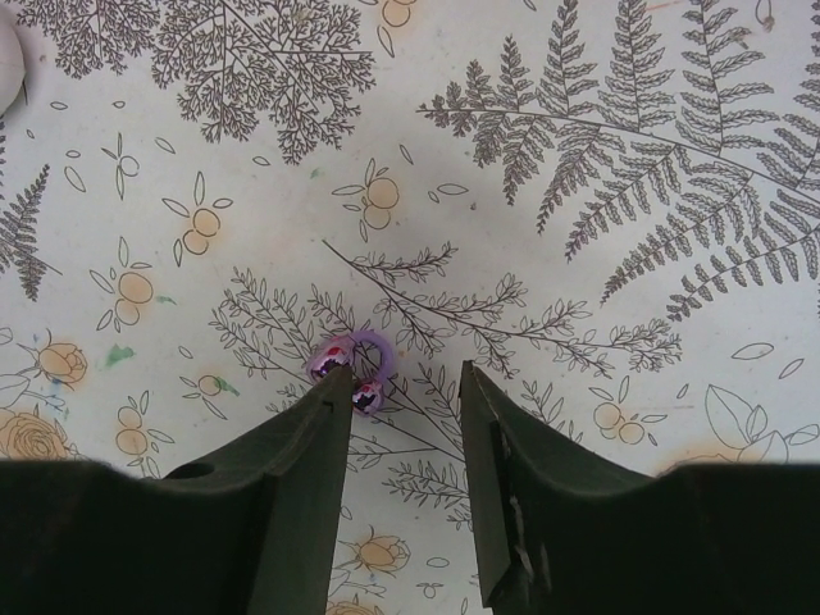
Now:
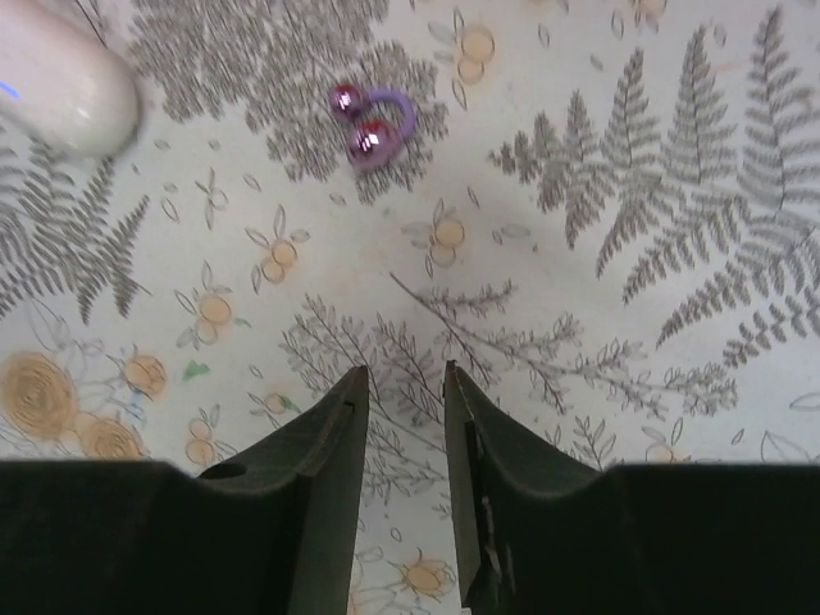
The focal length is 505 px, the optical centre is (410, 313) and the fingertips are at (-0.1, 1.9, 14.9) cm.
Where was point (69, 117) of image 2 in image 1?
out of view
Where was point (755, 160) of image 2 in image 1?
[693, 106]
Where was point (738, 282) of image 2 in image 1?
[680, 234]
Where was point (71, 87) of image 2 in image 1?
out of view
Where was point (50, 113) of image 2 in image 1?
out of view
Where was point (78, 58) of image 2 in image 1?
out of view
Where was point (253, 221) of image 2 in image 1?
[169, 188]
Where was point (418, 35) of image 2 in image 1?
out of view
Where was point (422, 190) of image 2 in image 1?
[352, 148]
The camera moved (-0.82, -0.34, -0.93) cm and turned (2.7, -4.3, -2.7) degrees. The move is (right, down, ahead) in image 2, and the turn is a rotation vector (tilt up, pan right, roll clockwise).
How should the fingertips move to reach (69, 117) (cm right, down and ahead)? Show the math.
Same point in image 1: out of view, so can't triangulate
Depth by eye ≈ 16.7 cm
Right of the camera ≈ -11.4 cm
Down from the camera ≈ -6.6 cm
From the fingertips = (right, down, depth) − fingertips = (-11.4, -6.6, 16.7) − (-0.1, 1.9, 14.9) = (-11.3, -8.5, 1.8) cm
Would closing now pinch that exact spot? no
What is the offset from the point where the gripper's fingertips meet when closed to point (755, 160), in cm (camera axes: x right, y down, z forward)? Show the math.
Same point in image 1: (693, 106)
Lens distortion: small
Corrected for the turn = (693, 106) rotated by (-2.7, 4.3, 2.7) degrees = (749, 139)
Shift in y = 139 − 160 = -21 px
Pixels from centre = 139 − 313 = -174 px
Depth = (focal length × move down − pixels from centre × move ahead) / shift = (505 × (-0.34) − (-174) × (-0.93)) / (-21) = (-171.7 − 161.82) / (-21) = -333.52 / (-21) = 15.9 cm
Right of the camera ≈ 11.0 cm
Down from the camera ≈ -4.9 cm
From the fingertips = (right, down, depth) − fingertips = (11.0, -4.9, 15.9) − (-0.1, 1.9, 14.9) = (11.1, -6.8, 1.0) cm
Would closing now pinch that exact spot? no
